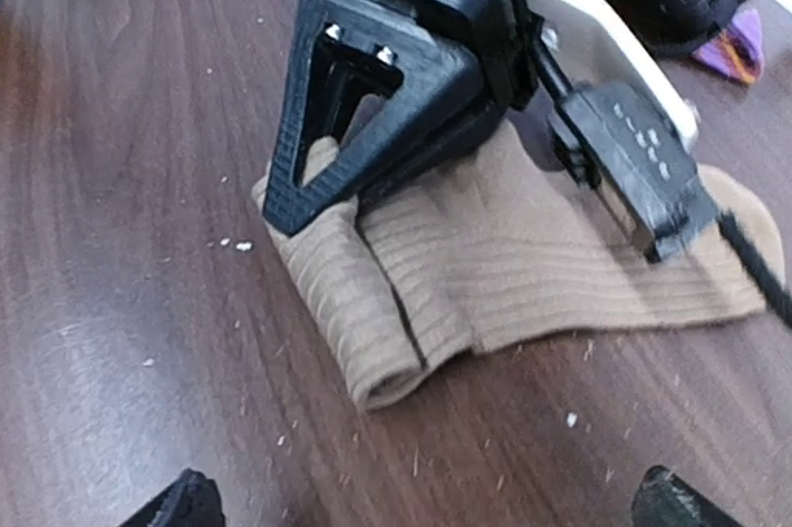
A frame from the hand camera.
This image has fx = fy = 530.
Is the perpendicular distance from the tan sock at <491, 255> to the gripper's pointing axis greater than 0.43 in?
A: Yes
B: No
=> A
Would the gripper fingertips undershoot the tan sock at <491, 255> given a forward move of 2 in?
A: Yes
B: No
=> A
